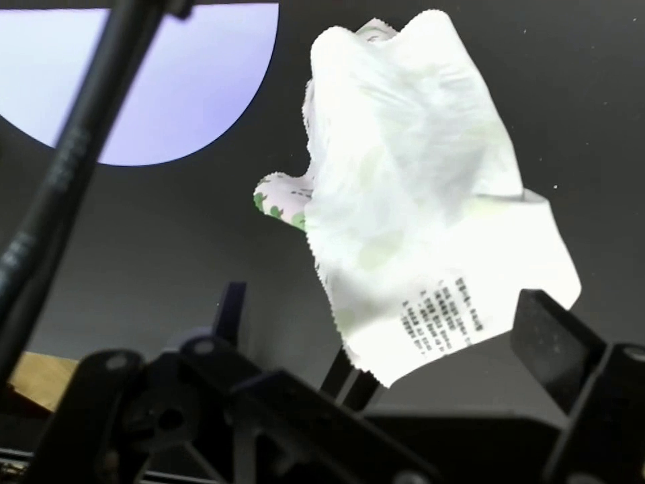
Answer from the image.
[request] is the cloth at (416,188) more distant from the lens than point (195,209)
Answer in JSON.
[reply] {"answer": false}
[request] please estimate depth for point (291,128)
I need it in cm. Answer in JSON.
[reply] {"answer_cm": 39.0}
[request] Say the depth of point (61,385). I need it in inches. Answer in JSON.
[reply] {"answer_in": 68.5}
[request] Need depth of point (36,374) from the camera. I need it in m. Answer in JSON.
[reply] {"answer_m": 1.710}
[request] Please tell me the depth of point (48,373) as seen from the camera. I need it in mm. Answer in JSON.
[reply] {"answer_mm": 1704}
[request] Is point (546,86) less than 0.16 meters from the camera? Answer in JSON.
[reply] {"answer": false}
